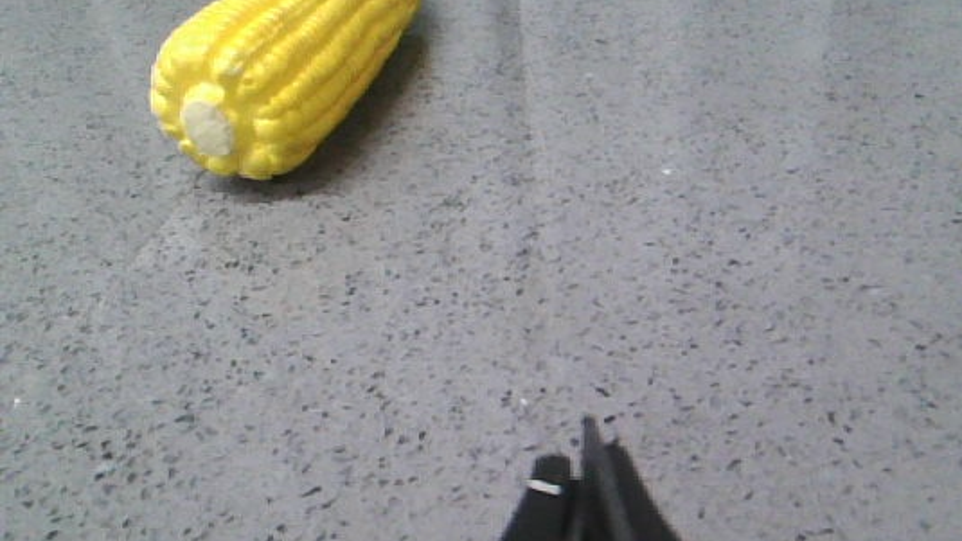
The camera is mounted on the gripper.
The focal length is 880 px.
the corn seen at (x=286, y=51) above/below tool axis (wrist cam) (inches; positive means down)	-1.6
